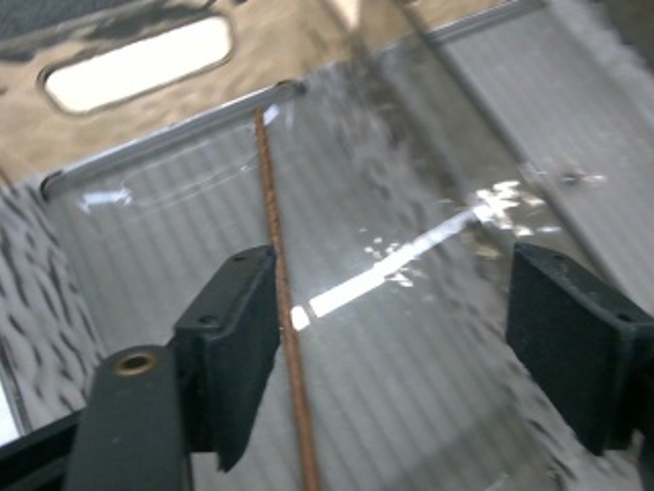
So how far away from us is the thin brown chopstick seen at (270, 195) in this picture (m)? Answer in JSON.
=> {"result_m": 0.23}
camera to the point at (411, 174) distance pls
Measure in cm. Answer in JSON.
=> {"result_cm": 18}
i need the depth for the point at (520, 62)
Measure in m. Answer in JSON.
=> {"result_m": 0.27}
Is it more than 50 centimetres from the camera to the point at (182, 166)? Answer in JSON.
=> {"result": false}
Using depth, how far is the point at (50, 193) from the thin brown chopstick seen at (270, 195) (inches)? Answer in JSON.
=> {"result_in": 4}
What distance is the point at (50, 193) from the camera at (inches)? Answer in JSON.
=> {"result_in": 9}
